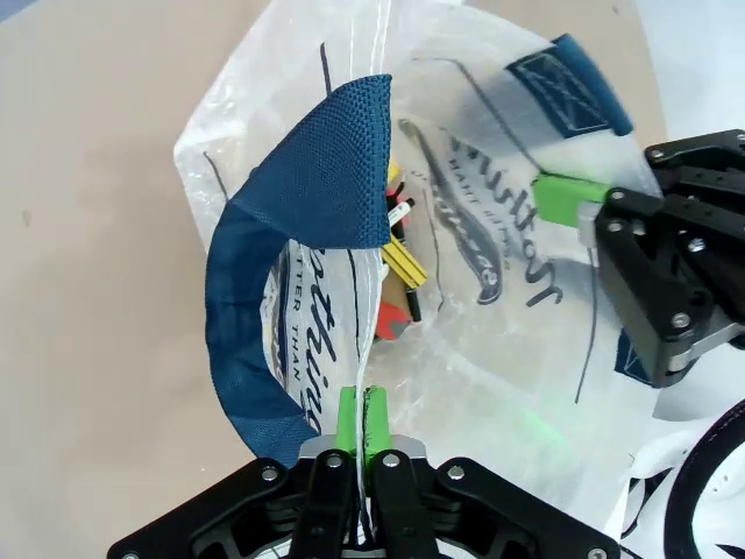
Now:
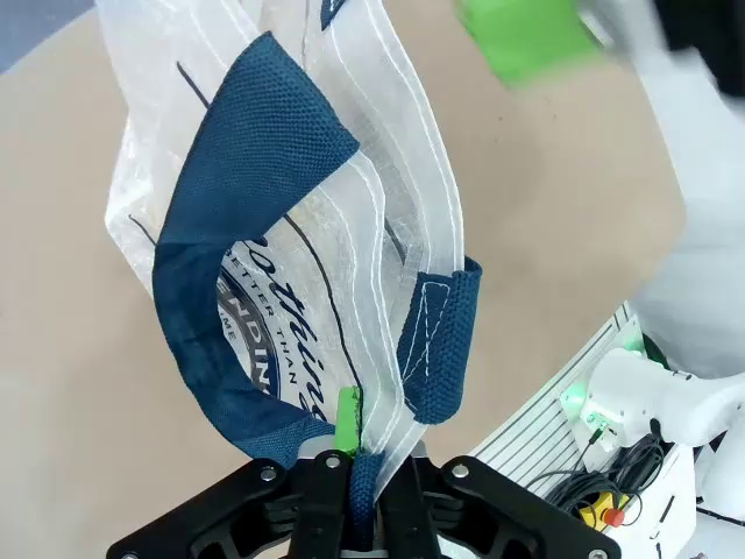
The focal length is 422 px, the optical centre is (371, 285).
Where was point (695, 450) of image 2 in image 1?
[632, 485]
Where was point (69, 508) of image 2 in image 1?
[55, 431]
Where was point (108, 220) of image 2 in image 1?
[178, 150]
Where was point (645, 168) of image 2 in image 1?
hidden
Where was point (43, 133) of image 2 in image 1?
[119, 45]
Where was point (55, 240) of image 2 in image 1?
[108, 156]
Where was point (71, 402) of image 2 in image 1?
[86, 323]
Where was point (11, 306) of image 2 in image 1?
[42, 214]
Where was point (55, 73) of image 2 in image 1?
out of view
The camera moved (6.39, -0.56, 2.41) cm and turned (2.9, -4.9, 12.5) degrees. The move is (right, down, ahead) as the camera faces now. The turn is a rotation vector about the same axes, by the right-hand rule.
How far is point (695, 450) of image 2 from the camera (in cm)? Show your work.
Same point in image 1: (632, 485)
Lens distortion: too large to triangulate
Depth by eye ≈ 78.8 cm
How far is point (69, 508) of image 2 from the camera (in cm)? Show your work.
Same point in image 1: (55, 431)
Lens distortion: too large to triangulate
Depth by eye ≈ 31.0 cm
